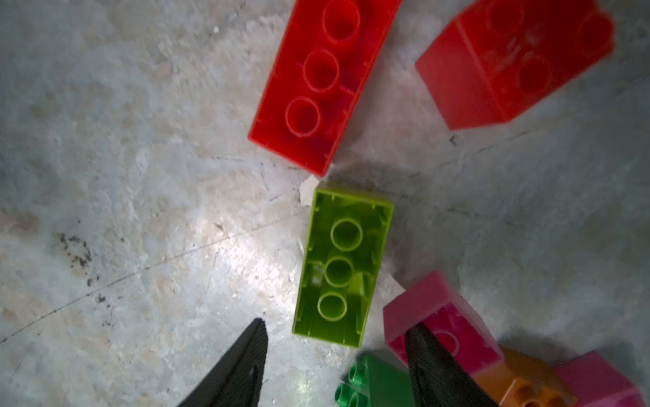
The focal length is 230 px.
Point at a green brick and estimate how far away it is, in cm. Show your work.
Location: (350, 215)
Opposite edges: (324, 340), (356, 191)
Size in pixels = √((356 - 324)² + (340 - 191)²) = 152 px
Actual size ≈ 6.4 cm
Distance from the camera = focal length · actual size / size in pixels = 230 · 6.4 / 152 = 9.7 cm
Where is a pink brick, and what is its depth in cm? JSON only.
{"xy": [432, 304], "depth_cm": 9.1}
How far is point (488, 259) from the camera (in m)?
0.119
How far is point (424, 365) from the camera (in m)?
0.078
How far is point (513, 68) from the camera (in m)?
0.065
